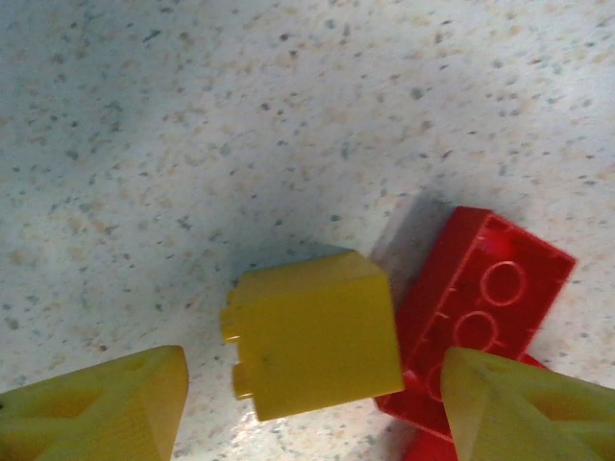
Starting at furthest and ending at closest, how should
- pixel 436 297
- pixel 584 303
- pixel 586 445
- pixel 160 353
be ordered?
pixel 584 303 > pixel 436 297 > pixel 160 353 > pixel 586 445

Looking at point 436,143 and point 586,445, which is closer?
point 586,445

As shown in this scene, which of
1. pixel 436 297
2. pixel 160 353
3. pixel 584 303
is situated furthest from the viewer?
pixel 584 303

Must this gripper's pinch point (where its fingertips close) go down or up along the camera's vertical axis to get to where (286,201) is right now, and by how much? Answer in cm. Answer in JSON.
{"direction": "up", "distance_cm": 4.3}

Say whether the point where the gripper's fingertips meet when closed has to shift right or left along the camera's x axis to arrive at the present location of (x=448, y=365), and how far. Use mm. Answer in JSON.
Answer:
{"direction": "right", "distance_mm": 33}

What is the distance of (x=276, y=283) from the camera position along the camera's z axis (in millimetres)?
101

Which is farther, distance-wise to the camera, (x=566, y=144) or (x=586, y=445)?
(x=566, y=144)

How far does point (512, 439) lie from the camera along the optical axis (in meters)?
0.062

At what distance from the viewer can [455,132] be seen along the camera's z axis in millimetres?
119

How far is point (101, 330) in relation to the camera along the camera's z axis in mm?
117

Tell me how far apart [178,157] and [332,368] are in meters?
0.075

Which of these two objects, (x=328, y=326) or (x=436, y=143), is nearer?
(x=328, y=326)

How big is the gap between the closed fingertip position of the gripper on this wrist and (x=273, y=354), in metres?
0.011

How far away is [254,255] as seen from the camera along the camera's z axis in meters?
0.118

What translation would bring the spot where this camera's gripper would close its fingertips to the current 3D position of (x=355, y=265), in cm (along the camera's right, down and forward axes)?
(1.2, -2.4, 1.1)

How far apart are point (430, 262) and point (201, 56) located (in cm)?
9.5

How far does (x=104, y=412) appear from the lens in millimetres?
61

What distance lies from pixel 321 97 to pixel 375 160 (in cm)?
2.6

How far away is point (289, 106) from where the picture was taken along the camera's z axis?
11.3 centimetres

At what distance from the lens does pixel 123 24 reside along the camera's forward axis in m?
0.106

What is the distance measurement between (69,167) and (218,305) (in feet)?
0.199

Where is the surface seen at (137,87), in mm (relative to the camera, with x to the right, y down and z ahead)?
(-50, -42, 109)

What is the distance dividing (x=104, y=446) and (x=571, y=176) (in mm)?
148

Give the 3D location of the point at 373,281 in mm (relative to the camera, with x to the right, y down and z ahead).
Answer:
(16, 13, 91)

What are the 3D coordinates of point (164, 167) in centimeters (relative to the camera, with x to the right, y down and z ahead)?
(-4.3, -1.9, 11.2)

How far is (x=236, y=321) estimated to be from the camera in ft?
0.292

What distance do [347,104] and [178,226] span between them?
64 millimetres
